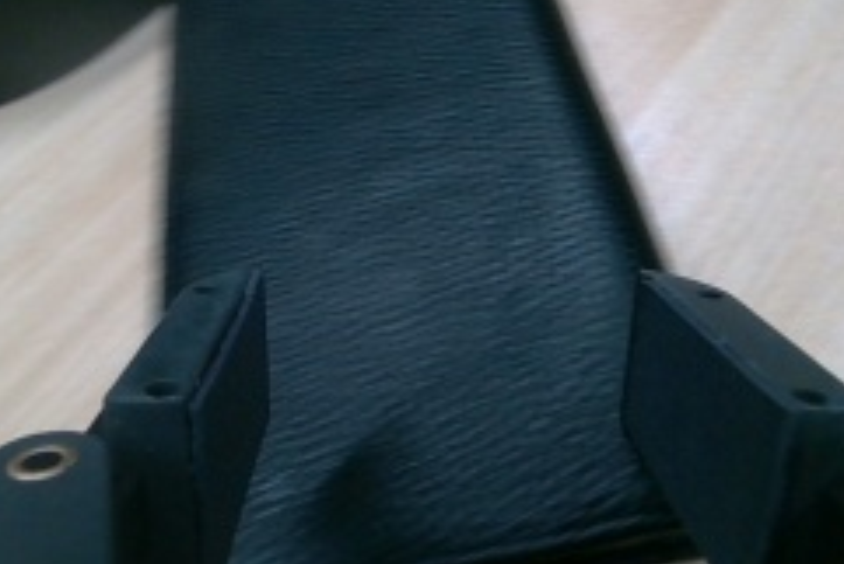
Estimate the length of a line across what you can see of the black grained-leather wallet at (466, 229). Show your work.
Physical span ≈ 9.2 cm
Edges: (165, 263), (635, 211)
Span in the image = sqrt((635 - 165)^2 + (263 - 211)^2) = 473 px
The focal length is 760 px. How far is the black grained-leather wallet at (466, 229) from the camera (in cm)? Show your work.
Distance = focal length * physical span / span in the image = 760 * 9.2 / 473 = 14.8 cm
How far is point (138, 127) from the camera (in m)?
0.20
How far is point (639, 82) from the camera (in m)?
0.17
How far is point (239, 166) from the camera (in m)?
0.17
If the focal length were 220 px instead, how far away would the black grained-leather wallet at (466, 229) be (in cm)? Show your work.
Distance = focal length * physical span / span in the image = 220 * 9.2 / 473 = 4.3 cm
